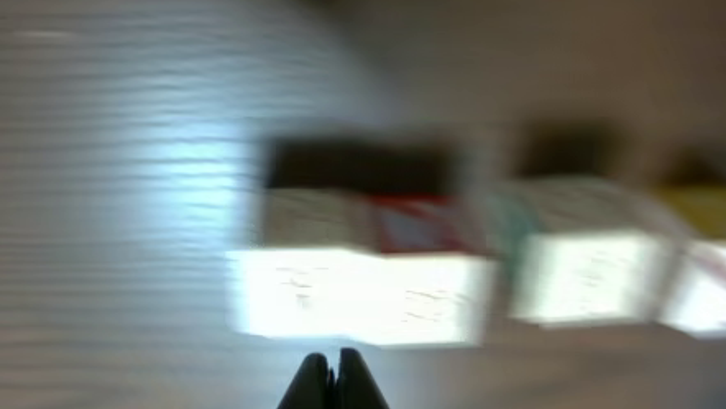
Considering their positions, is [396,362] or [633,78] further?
[396,362]

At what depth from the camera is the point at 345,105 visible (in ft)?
0.463

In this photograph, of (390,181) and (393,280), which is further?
(390,181)

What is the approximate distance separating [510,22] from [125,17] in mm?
94

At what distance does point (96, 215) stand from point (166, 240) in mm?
21

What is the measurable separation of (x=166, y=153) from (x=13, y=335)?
88mm

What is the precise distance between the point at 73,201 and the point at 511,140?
0.125m

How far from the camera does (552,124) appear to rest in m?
0.152

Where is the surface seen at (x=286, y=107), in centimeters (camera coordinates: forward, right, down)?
(13.9, -2.0, -2.6)

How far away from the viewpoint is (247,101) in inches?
5.40

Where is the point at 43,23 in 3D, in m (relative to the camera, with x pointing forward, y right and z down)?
(0.121, -0.076, -0.043)

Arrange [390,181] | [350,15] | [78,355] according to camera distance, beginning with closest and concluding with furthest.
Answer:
[350,15]
[390,181]
[78,355]

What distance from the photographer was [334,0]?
0.417 ft

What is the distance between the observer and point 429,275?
134 mm

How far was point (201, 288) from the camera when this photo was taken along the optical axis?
0.166m

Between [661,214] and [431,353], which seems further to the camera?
[431,353]

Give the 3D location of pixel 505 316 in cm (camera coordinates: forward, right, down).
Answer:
(18.8, 4.9, 3.8)

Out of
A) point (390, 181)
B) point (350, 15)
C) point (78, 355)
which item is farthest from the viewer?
point (78, 355)

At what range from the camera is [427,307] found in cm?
14.0

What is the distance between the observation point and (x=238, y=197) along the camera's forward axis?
0.151 meters

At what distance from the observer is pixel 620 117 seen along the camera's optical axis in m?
0.153

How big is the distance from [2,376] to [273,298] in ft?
0.390

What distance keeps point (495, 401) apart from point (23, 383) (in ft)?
0.572
